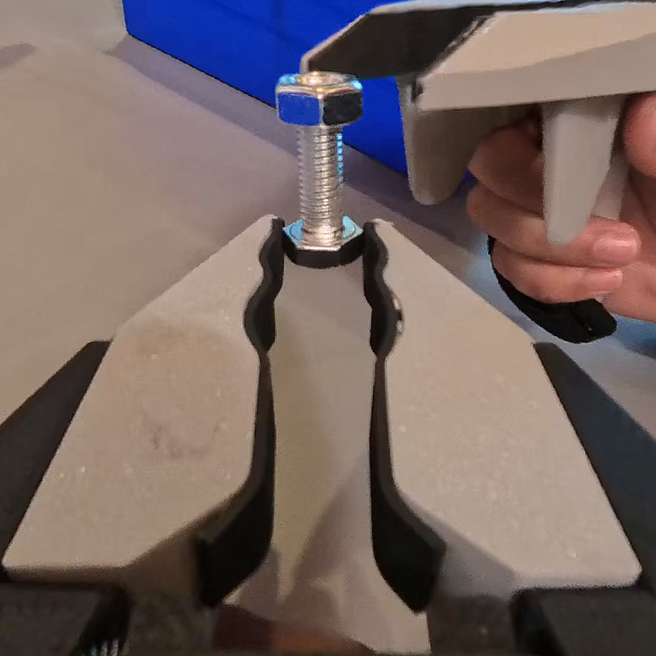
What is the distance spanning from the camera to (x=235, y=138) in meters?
0.352

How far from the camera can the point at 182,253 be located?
0.906 feet

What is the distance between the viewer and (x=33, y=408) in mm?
84

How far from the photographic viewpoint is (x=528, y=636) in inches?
2.57

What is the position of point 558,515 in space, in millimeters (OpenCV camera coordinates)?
(26, 21, 71)

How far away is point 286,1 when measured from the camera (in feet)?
1.079

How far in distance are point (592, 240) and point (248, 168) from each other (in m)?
0.197

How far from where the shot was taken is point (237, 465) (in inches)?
3.01

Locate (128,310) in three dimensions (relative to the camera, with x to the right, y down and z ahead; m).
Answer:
(-0.081, -0.008, 0.246)

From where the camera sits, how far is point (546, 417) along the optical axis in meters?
0.083

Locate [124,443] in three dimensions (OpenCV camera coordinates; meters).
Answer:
(-0.026, 0.014, 0.079)

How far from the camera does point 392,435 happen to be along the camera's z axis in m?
0.081

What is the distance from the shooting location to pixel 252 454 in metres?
0.078
